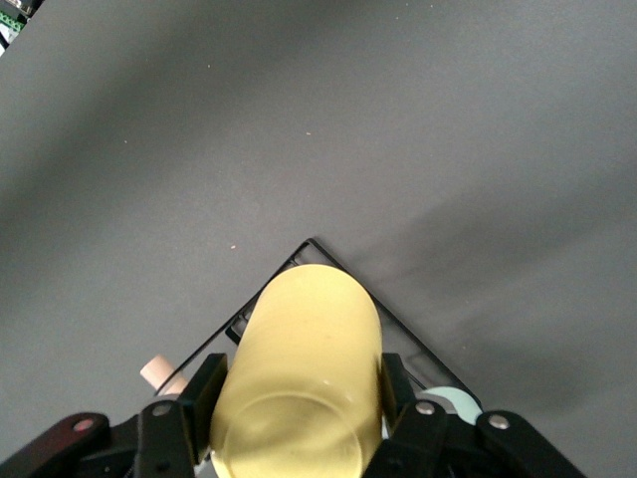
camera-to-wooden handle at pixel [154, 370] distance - 20.1 centimetres
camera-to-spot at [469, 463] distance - 9.9 centimetres
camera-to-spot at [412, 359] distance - 36.1 centimetres
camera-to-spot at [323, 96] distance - 33.4 centimetres
